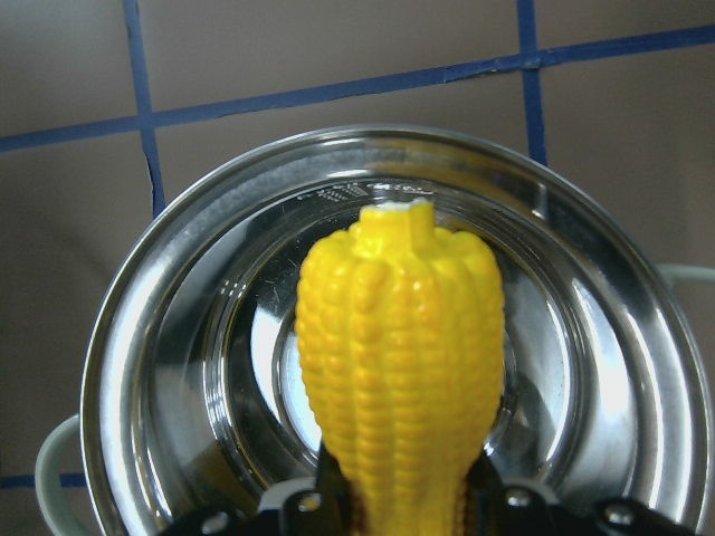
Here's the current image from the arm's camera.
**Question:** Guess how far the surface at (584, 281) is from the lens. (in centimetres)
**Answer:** 19.8 centimetres

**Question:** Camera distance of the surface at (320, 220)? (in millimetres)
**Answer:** 248 millimetres

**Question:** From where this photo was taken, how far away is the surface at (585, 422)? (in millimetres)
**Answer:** 237 millimetres

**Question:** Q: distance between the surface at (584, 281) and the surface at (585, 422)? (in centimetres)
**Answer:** 7.8 centimetres

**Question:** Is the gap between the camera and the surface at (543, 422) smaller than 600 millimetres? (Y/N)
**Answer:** Y

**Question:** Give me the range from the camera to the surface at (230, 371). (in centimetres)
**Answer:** 28.4 centimetres

